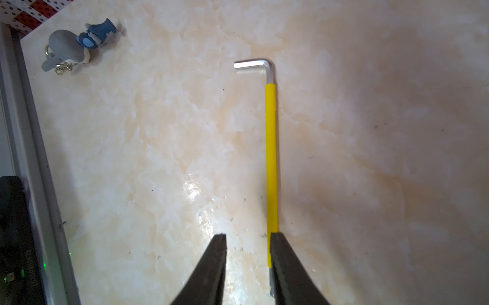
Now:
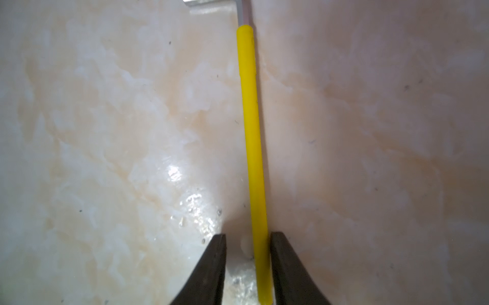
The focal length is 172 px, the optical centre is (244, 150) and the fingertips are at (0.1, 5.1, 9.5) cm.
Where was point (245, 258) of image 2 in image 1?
[259, 235]
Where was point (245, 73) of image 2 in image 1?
[269, 111]
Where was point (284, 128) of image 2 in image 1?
[292, 146]
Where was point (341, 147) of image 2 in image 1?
[330, 162]
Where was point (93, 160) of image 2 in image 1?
[165, 158]
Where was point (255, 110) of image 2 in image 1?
[273, 133]
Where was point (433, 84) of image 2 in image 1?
[394, 126]
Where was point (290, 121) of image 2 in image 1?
[296, 142]
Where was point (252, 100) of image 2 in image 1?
[271, 127]
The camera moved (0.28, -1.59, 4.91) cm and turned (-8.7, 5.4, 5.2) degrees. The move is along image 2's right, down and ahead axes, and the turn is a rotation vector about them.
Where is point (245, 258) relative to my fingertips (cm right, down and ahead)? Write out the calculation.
In image 1: (259, 235)
Lens distortion: small
Corrected for the turn = (259, 235) rotated by (8.7, -5.4, -5.2) degrees = (248, 203)
Shift in y = 203 - 258 = -55 px
Pixels from centre = 203 - 150 = 53 px
Depth = (focal length * move down - pixels from centre * move ahead) / shift = (172 * (-1.59) - 53 * 4.91) / (-55) = (-273.48 - 260.23) / (-55) = -533.71 / (-55) = 9.7 cm
Right of the camera ~ 0.0 cm
Down from the camera ~ 5.7 cm
From the fingertips = (right, down, depth) - fingertips = (0.0, 5.7, 9.7) - (0.1, 5.1, 9.5) = (-0.1, 0.6, 0.2) cm
Between the fingers? yes
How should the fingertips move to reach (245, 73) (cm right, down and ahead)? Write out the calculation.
In image 1: (269, 111)
Lens distortion: small
Corrected for the turn = (269, 111) rotated by (8.7, -5.4, -5.2) degrees = (248, 81)
Shift in y = 81 - 73 = 8 px, too small to triangulate
Estimated depth ~ 8.9 cm
Right of the camera ~ 0.0 cm
Down from the camera ~ -3.8 cm
From the fingertips = (right, down, depth) - fingertips = (0.0, -3.8, 8.9) - (0.1, 5.1, 9.5) = (-0.1, -8.9, -0.6) cm
Between the fingers? no
